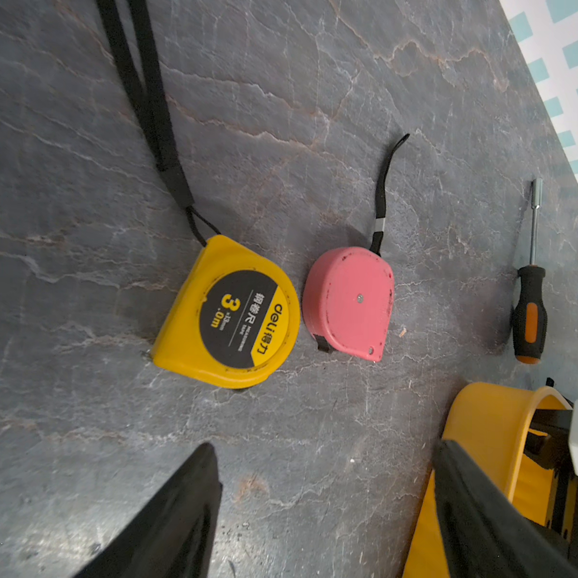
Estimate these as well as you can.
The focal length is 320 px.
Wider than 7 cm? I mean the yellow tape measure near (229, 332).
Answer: nope
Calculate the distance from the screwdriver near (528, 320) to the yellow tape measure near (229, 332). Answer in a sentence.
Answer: They're about 32.0 cm apart.
